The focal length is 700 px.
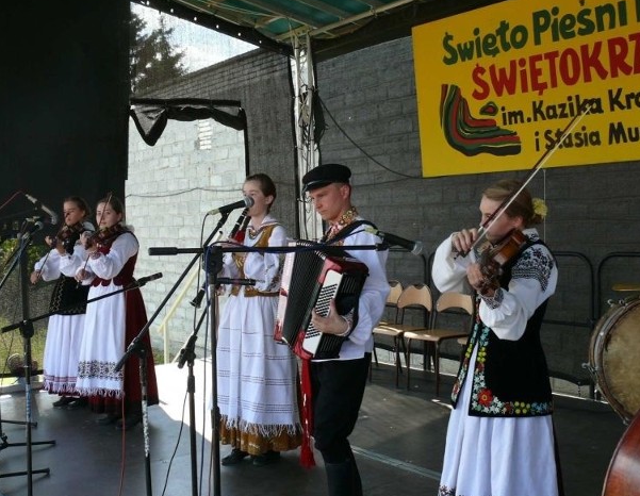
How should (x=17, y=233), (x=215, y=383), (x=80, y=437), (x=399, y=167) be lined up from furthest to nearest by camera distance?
1. (x=399, y=167)
2. (x=80, y=437)
3. (x=17, y=233)
4. (x=215, y=383)

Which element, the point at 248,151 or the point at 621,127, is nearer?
the point at 621,127

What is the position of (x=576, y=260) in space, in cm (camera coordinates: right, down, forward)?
(202, 10, 548)

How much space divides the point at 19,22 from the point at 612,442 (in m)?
5.36

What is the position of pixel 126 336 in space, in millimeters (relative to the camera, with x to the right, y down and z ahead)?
(-1405, 645, 5054)

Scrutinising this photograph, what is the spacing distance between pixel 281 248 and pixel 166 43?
437 centimetres

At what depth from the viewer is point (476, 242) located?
249cm

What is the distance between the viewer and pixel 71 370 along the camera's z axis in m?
5.47

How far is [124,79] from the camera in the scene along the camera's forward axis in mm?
6066

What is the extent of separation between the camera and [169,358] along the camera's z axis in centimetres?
904

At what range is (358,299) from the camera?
2785mm

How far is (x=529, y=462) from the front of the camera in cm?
257

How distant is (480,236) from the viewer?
2493mm

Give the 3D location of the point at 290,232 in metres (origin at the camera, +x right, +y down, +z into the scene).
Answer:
(-0.30, -0.15, 6.95)

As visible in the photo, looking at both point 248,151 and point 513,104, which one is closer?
point 513,104

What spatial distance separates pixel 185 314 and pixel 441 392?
4356 millimetres

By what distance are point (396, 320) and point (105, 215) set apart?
2.96m

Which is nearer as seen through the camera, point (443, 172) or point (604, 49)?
point (604, 49)

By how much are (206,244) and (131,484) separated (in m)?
1.98

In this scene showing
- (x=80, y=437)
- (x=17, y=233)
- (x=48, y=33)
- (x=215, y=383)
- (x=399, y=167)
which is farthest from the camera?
(x=399, y=167)

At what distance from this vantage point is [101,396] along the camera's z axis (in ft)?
17.3

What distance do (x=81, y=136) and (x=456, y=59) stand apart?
326 centimetres

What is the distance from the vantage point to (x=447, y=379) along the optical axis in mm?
6240
